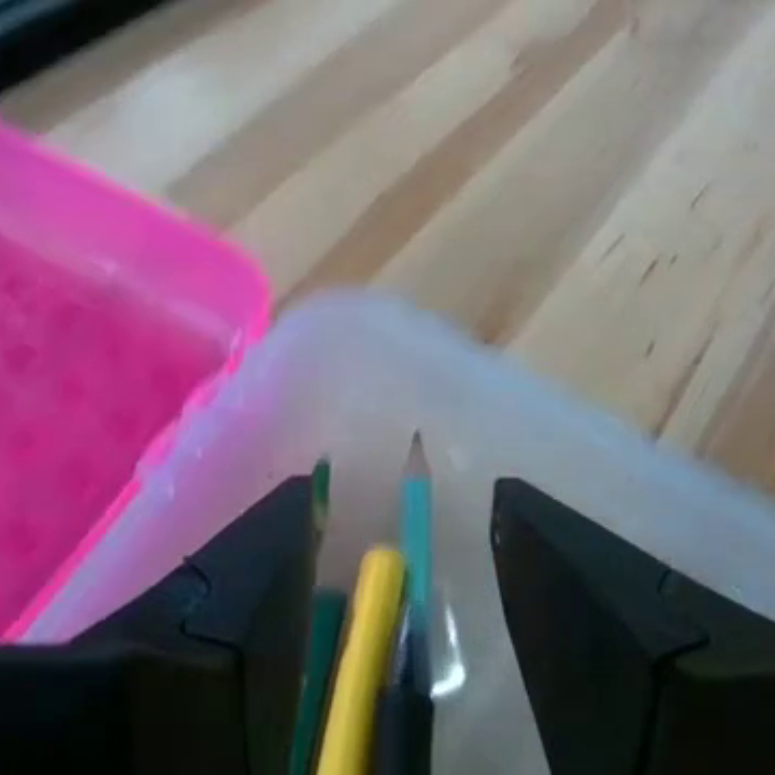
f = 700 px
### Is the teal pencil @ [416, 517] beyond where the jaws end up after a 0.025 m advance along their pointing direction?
Yes.

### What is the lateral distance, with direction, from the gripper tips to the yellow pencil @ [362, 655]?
Left 0.008 m.

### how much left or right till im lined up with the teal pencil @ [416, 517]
Right 0.005 m.

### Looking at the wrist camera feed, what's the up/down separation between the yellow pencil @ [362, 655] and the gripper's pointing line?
Down 0.039 m.

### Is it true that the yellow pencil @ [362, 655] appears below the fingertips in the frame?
Yes.

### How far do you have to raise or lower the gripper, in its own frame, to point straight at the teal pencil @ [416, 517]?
Down 0.026 m.

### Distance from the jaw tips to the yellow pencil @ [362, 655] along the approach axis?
~0.013 m.

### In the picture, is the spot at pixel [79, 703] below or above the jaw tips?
Below.

